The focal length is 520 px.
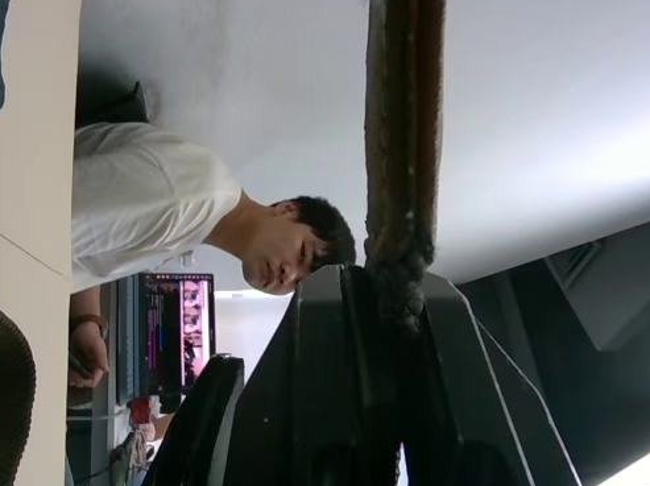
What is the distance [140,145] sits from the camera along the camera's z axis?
2.600 ft

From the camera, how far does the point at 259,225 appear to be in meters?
0.909

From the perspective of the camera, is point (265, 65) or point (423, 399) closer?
point (423, 399)

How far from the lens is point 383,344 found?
0.069 m

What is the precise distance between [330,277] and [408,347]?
0.021 metres

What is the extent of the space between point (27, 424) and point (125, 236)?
54.7 centimetres

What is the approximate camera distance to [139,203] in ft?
2.622

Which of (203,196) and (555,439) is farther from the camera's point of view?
(203,196)

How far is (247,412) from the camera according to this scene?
6.4 cm

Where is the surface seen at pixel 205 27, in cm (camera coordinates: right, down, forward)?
(-18.5, -33.4, 82.0)

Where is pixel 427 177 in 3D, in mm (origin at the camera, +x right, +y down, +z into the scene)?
(13, -8, 66)

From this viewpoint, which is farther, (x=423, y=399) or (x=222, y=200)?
(x=222, y=200)

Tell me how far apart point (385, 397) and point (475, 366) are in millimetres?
12

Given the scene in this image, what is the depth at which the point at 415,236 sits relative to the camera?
0.067 meters

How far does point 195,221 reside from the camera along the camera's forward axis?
2.805 feet

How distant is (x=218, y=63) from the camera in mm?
905

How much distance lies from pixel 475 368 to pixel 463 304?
0.040 ft

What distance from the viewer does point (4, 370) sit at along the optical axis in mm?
298

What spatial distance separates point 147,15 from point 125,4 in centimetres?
3.3

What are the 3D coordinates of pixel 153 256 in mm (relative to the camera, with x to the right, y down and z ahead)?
(-281, 22, 864)

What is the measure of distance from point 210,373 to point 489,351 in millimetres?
78
